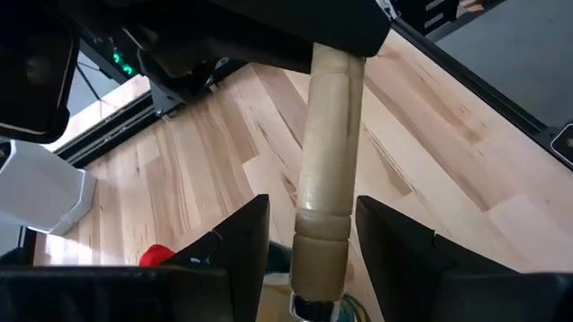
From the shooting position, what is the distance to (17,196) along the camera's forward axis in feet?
1.403

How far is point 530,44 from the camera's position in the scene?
1308 millimetres

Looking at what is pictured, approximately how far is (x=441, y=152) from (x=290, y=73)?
0.276m

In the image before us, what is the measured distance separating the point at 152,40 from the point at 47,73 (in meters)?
0.041

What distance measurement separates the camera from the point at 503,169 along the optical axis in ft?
1.029

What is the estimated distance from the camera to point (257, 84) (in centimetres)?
51.9

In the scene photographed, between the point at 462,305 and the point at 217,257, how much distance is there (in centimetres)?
4.8

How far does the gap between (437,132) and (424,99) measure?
0.181 ft

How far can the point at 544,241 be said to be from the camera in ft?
0.891

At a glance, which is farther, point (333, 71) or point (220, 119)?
point (220, 119)

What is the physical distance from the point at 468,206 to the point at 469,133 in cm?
9.3

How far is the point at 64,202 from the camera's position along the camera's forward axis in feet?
1.596

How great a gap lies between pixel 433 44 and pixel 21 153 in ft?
2.067

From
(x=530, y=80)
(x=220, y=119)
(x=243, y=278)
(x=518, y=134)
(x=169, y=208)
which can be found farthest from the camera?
(x=530, y=80)

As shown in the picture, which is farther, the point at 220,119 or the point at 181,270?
the point at 220,119

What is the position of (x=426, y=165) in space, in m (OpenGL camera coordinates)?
(0.167, -0.005, -0.346)

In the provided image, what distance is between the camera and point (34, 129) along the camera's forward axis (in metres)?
0.107

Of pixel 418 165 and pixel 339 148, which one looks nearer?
pixel 339 148

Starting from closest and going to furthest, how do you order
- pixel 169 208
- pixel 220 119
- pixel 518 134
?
pixel 518 134 < pixel 169 208 < pixel 220 119

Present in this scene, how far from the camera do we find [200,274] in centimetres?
4.3

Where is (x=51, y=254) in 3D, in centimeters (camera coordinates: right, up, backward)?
(-40.2, -16.1, -49.5)

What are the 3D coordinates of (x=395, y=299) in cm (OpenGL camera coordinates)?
(2.9, -3.7, -7.6)

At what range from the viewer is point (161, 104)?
0.549 metres
